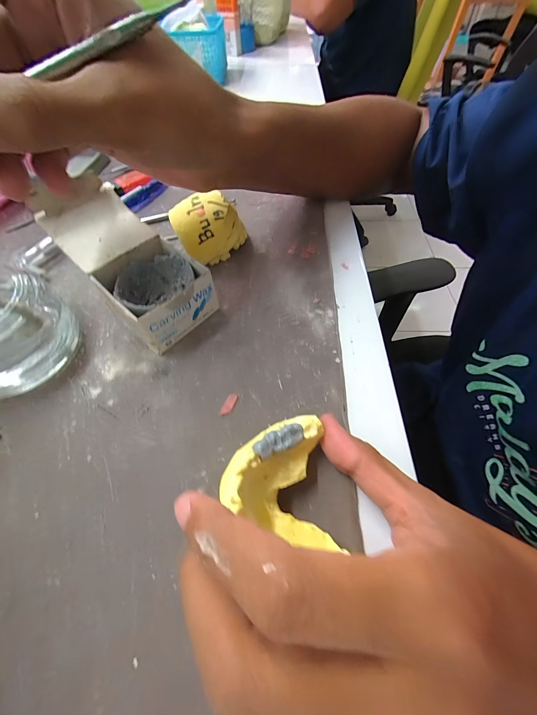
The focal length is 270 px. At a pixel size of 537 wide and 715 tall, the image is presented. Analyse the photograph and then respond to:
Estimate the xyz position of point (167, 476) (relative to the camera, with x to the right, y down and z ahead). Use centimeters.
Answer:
(-5.1, 6.1, 14.0)

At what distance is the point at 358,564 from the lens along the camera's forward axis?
0.070 meters

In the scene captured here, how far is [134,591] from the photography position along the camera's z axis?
115mm

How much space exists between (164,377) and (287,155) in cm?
17.0

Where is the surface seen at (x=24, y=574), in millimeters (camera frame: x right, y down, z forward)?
(-105, 94, 119)

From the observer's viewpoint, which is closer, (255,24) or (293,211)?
(293,211)

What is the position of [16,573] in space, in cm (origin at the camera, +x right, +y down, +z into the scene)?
(-10.9, 9.3, 11.9)

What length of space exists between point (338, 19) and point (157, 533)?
1.345 m

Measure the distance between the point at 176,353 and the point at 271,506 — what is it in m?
0.110

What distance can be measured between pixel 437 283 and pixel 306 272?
1.228 ft

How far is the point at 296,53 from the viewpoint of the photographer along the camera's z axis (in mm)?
597

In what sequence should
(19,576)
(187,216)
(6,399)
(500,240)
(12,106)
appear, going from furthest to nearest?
(500,240), (187,216), (6,399), (19,576), (12,106)

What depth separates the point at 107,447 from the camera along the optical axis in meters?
0.147

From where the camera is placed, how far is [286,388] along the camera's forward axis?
16.5 centimetres

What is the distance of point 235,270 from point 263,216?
78 mm

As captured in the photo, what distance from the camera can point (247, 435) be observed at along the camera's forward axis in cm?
15.0

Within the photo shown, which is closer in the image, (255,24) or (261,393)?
(261,393)

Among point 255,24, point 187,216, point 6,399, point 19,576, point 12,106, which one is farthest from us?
point 255,24

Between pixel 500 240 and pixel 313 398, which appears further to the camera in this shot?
pixel 500 240

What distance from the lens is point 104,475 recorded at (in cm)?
14.0

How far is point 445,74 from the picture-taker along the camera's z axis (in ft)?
4.409

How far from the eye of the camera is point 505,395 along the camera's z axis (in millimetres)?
248

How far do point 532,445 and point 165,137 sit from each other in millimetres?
301
